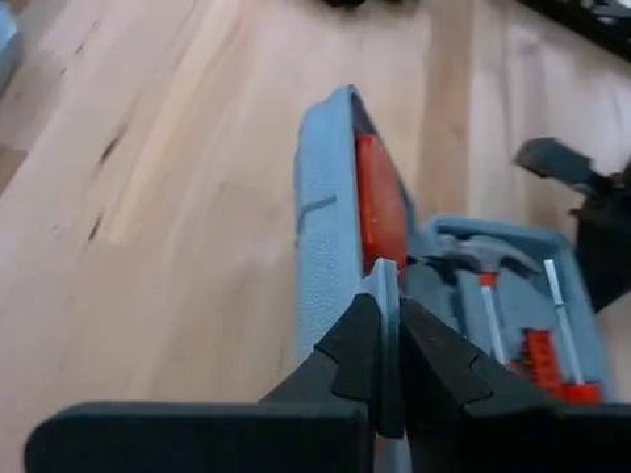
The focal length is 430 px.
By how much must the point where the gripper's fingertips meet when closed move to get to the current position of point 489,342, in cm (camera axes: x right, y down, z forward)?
(7.8, 3.8, 11.7)

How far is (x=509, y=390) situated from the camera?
58mm

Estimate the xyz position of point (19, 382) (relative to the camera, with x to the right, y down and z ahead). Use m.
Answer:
(-0.124, 0.062, 0.185)

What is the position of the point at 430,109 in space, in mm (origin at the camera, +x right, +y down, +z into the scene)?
(93, -102, 336)

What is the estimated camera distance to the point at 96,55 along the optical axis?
258 millimetres

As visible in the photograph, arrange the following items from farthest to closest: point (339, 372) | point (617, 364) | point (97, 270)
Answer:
point (617, 364)
point (97, 270)
point (339, 372)

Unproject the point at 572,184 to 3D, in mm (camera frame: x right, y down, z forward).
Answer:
(163, -33, 259)

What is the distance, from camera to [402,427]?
8.6 centimetres

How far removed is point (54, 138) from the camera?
0.758 feet

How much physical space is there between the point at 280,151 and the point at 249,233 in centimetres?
6.1

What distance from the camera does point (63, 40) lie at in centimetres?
25.6

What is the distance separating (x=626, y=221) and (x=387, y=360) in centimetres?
23.3

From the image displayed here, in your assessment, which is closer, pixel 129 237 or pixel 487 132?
pixel 129 237

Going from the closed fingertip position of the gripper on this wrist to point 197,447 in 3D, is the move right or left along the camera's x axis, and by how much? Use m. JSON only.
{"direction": "left", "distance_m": 0.028}

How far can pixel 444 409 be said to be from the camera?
0.061 meters

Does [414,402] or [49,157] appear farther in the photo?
[49,157]

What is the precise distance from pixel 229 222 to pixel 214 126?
2.54 inches

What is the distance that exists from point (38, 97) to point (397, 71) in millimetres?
247

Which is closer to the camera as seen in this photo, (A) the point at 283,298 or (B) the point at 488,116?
(A) the point at 283,298

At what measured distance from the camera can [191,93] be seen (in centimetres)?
26.9

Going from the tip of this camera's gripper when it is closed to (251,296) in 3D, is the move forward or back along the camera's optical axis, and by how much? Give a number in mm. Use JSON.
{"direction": "forward", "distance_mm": 122}

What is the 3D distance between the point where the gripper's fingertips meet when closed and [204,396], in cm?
13.1

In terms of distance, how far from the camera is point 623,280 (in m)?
0.256

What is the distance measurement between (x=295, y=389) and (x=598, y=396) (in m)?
0.231

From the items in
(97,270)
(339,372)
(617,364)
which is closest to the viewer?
(339,372)

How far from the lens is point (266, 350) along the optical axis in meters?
0.221

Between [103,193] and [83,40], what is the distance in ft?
0.338
